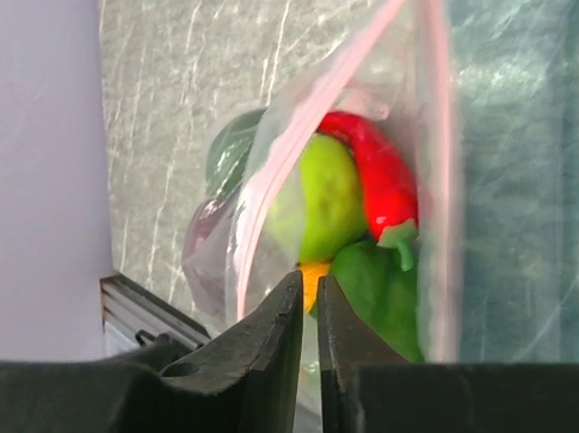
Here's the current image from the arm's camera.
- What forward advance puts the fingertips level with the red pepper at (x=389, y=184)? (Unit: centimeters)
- 9.0 centimeters
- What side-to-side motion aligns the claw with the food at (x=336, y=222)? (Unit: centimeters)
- right: 1.1 centimeters
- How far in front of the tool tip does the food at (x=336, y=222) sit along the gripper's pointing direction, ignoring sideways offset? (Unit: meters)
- 0.099 meters
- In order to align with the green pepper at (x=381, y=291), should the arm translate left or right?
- right
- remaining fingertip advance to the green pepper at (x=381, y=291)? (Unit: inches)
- 2.2 inches
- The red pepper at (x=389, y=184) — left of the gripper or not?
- no
